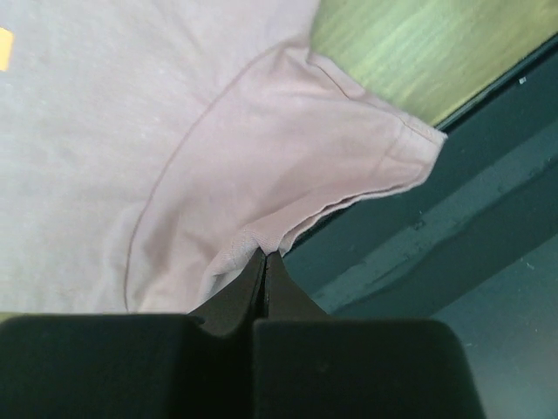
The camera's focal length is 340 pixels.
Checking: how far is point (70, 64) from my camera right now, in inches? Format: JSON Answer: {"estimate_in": 7.2}
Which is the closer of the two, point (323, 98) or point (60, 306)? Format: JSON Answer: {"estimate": "point (323, 98)"}
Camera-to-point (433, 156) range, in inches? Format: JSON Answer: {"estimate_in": 8.1}
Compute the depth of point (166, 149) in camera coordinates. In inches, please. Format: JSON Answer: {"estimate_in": 8.1}
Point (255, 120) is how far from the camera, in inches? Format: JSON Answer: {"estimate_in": 8.0}
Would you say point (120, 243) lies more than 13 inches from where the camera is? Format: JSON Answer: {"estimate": false}
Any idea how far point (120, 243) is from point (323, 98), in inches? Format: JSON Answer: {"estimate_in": 6.4}
